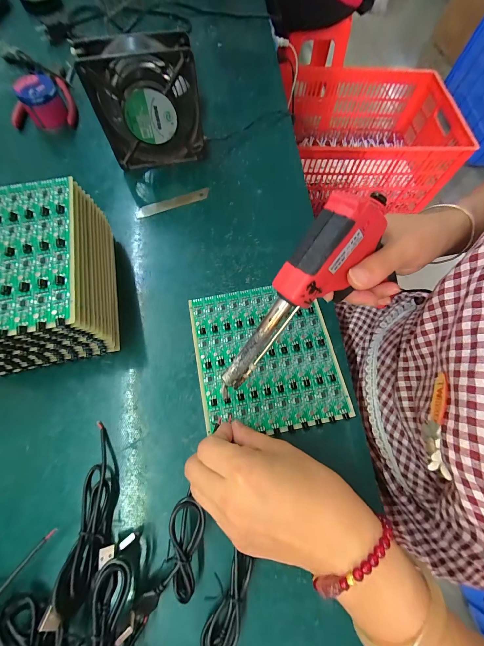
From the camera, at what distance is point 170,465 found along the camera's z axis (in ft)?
0.777

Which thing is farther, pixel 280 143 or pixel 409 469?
pixel 280 143

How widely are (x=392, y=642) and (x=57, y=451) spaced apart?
0.280m

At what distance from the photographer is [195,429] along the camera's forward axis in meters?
0.249

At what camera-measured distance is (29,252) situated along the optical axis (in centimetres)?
22.1

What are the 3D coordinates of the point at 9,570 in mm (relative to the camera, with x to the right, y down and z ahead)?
(-186, 198, 210)

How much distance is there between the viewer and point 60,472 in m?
0.236

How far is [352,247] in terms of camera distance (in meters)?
0.183

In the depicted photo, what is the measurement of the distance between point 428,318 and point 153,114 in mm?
373

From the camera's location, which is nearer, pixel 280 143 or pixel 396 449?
pixel 396 449

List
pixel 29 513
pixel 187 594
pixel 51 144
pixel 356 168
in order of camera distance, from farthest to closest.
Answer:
pixel 356 168 → pixel 51 144 → pixel 29 513 → pixel 187 594

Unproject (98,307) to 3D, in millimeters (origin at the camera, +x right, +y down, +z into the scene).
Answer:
(-133, -14, 242)

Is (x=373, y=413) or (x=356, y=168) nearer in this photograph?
(x=373, y=413)

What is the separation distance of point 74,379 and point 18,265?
117 millimetres

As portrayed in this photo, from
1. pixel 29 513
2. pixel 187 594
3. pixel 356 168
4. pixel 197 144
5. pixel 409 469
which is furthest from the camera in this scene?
pixel 356 168

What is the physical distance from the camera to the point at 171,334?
0.283 meters

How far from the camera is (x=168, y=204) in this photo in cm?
34.7

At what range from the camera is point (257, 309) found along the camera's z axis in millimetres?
293

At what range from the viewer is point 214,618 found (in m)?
0.195

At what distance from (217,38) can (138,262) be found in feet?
1.543

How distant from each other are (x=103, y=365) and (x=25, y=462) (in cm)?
10.4

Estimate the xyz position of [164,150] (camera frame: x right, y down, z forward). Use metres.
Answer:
(-0.107, -0.239, 0.363)

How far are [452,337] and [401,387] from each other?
0.297ft
